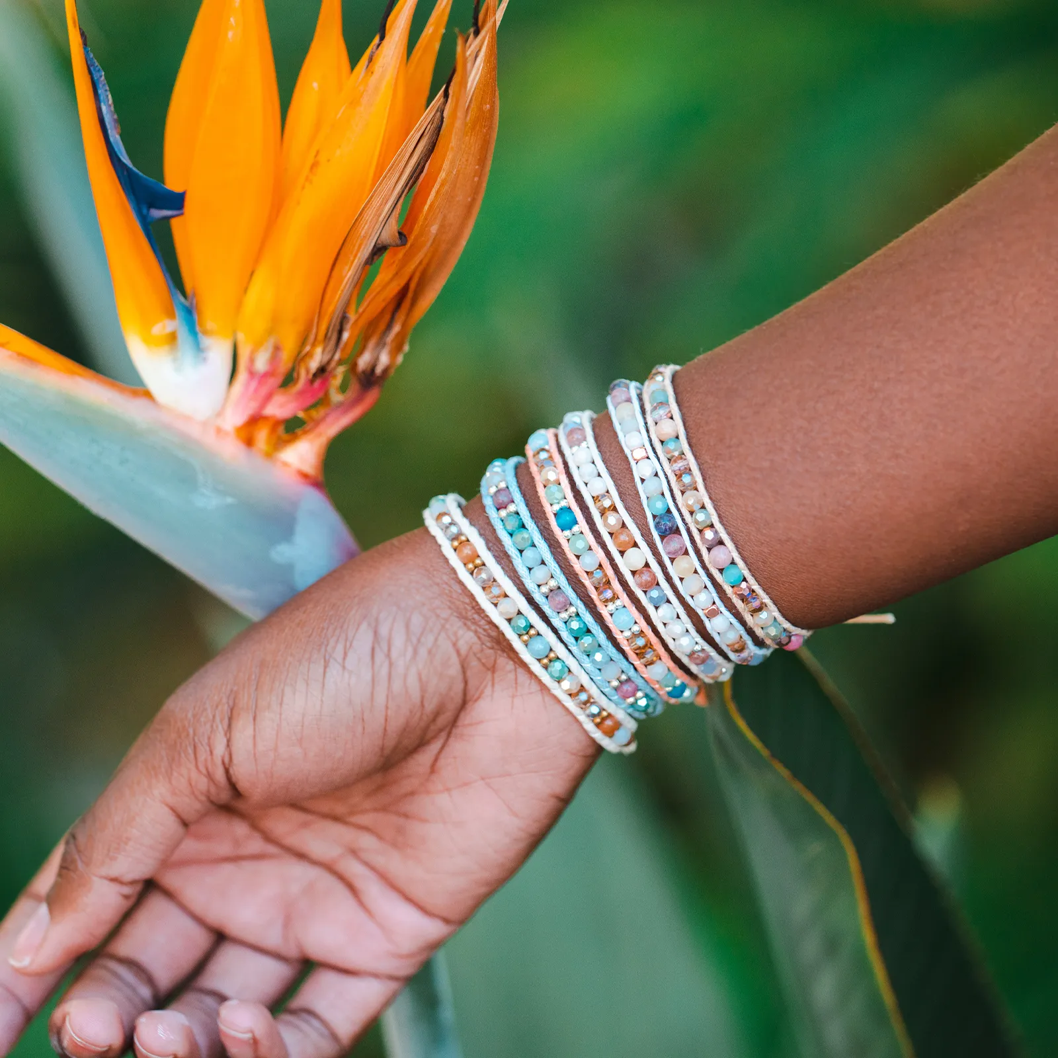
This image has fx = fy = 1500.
Looking at the spot at pixel x=859, y=494 and the spot at pixel x=996, y=775, what sits nearer the lens is the spot at pixel x=859, y=494.
The camera's distance to the beaded wrap bracelet seen at x=674, y=527 comes out to 27.6 cm.
From the camera's viewpoint, the farther of the spot at pixel x=176, y=775 and the spot at pixel x=453, y=460 is the spot at pixel x=453, y=460.
Taking depth into account, the spot at pixel x=859, y=494 and the beaded wrap bracelet seen at x=674, y=527 are 3.4 cm apart.
In the real scene, the spot at pixel x=453, y=460 and the spot at pixel x=176, y=775 are separated by 10.5 cm, point to point.
